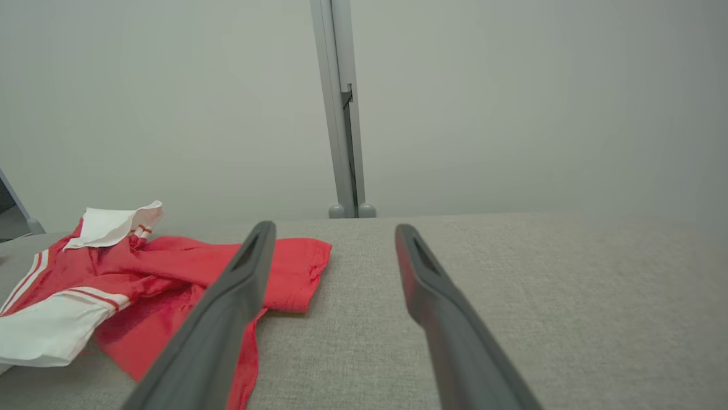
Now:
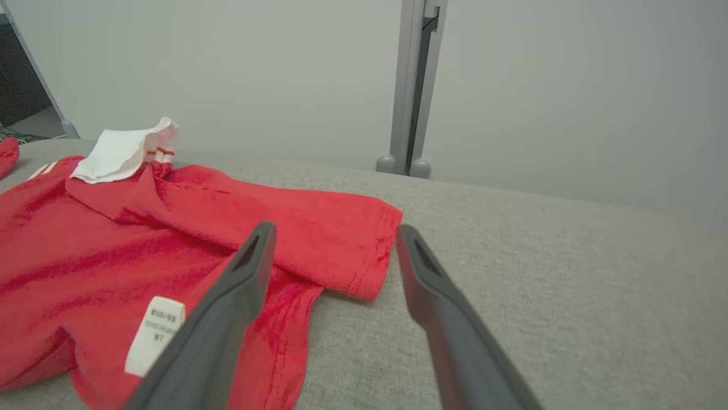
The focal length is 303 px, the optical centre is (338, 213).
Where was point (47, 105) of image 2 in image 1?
[9, 206]
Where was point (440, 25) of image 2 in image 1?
[354, 96]
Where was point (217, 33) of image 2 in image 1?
[173, 125]
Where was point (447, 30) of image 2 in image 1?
[362, 99]
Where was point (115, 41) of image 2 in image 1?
[79, 141]
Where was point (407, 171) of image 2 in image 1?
[356, 214]
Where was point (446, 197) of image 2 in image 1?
[371, 229]
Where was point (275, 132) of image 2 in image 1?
[235, 201]
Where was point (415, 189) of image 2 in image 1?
[347, 227]
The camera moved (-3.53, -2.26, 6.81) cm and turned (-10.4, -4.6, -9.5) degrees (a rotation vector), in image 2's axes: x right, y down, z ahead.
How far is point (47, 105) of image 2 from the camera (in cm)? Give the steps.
In image 1: (9, 206)
Lens distortion: too large to triangulate
Depth by eye ≈ 170.7 cm
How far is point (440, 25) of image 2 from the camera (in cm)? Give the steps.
In image 1: (354, 96)
Lens distortion: small
Corrected for the turn = (354, 96) rotated by (10.4, 4.6, 9.5) degrees = (407, 33)
Parallax in x = 407 - 440 = -33 px
Pixels from centre = 407 - 338 = 69 px
Depth = (focal length × move right - pixels from centre × move ahead) / parallax = (303 × (-3.53) - 69 × 6.81) / (-33) = (-1069.59 - 469.89) / (-33) = -1539.48 / (-33) = 46.7 cm
